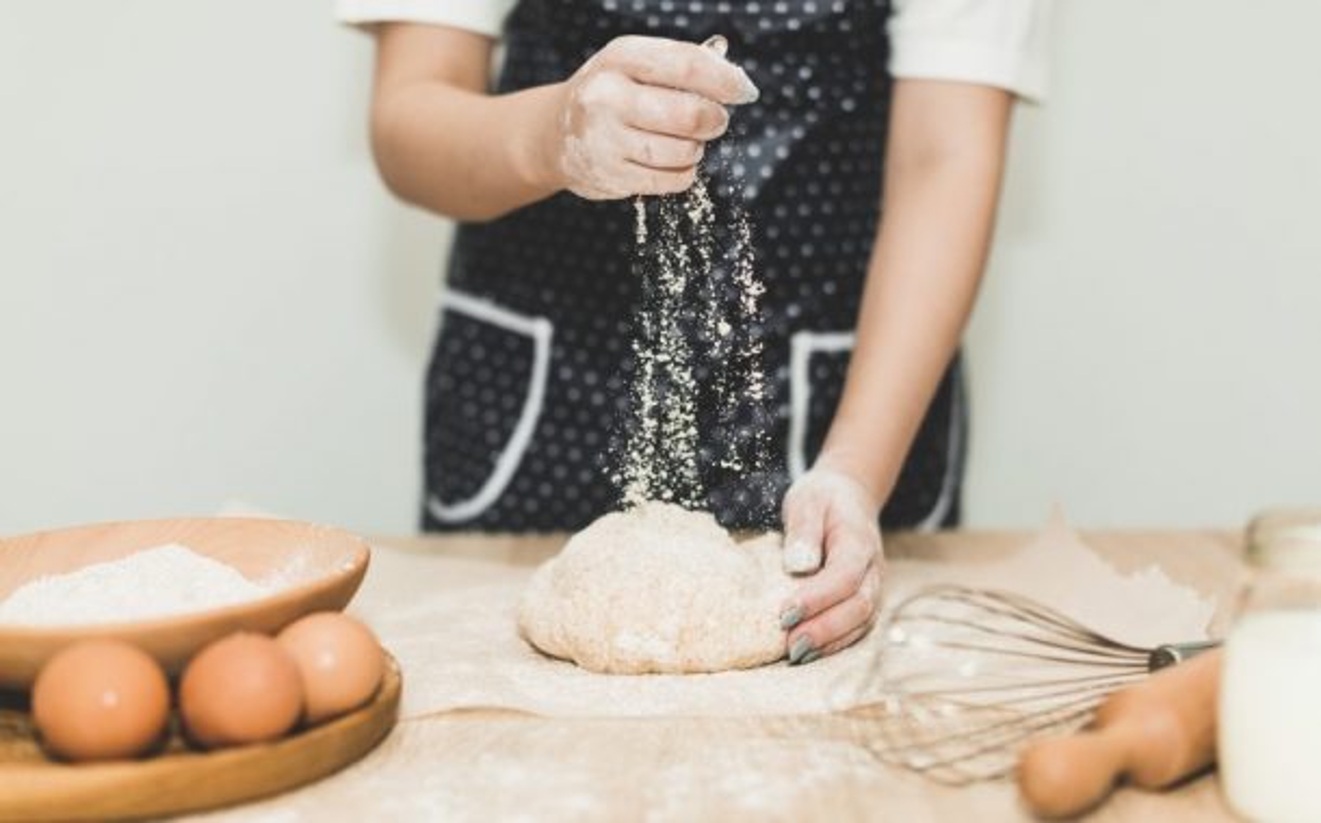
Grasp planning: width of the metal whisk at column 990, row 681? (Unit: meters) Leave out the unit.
0.087
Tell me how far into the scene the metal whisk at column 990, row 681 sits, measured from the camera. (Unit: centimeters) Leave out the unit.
106.9
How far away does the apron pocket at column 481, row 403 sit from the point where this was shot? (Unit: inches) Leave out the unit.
56.2
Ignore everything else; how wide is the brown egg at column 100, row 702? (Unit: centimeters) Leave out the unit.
4.7
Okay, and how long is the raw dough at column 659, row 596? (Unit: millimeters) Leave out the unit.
132
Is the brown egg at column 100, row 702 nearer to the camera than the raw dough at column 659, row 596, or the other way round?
brown egg
